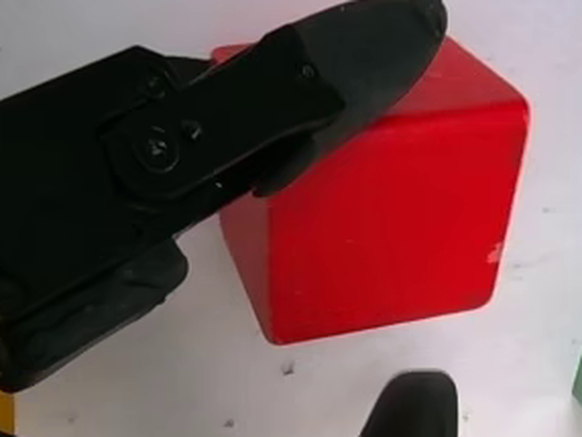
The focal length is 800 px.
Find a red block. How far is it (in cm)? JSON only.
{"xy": [389, 234], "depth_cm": 14.2}
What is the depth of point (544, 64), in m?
0.185
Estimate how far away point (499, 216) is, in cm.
14.5
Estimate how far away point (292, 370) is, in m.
0.229
